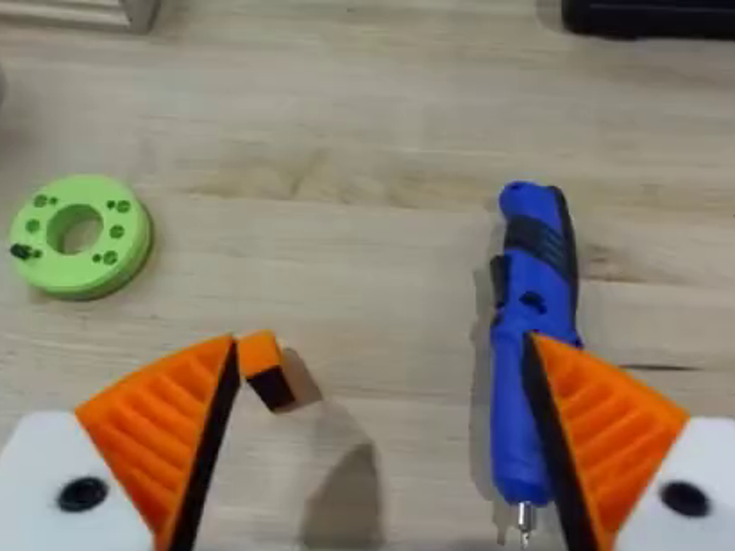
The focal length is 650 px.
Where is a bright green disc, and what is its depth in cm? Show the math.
Pixel: (84, 274)
Opposite edges: (33, 286), (130, 190)
Span in the image = √((130 - 33)² + (286 - 190)²) = 136 px
True span ≈ 8.8 cm
Distance from the camera = focal length × true span / span in the image = 650 × 8.8 / 136 = 42.1 cm
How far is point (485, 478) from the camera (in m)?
0.394
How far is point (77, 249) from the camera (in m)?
0.449
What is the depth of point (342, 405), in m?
0.411
